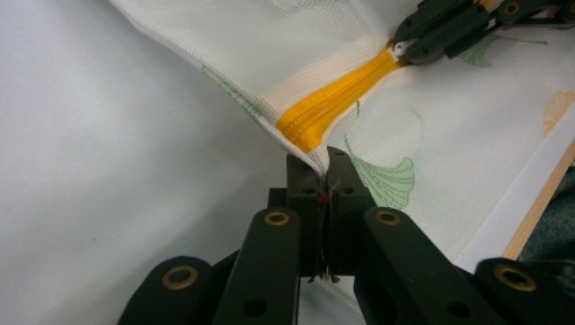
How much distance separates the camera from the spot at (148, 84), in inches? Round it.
5

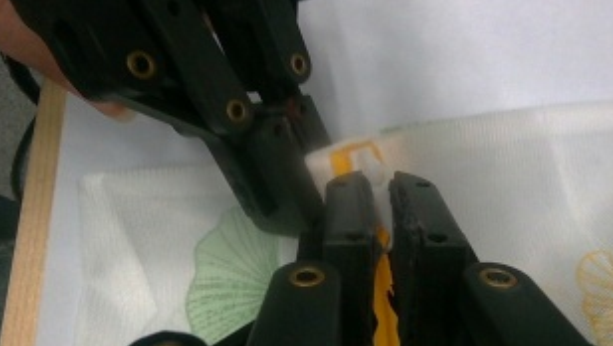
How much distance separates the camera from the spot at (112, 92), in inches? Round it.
4

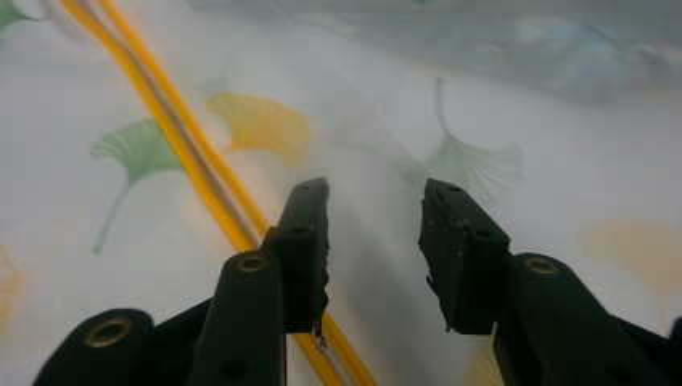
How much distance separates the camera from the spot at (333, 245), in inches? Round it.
6

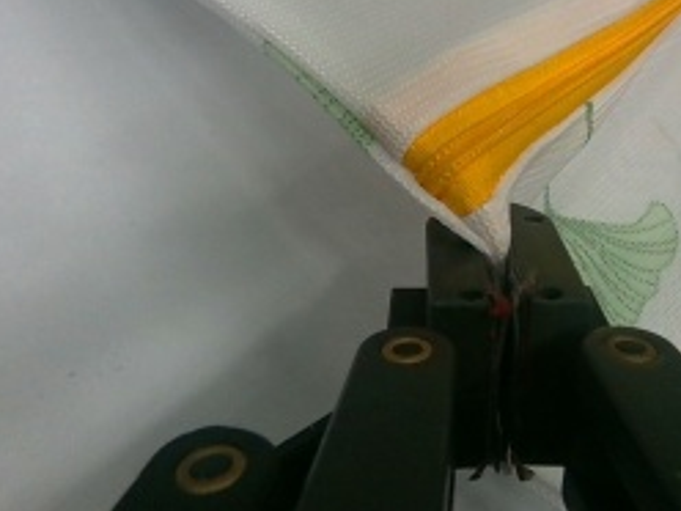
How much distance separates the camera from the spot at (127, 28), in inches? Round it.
6

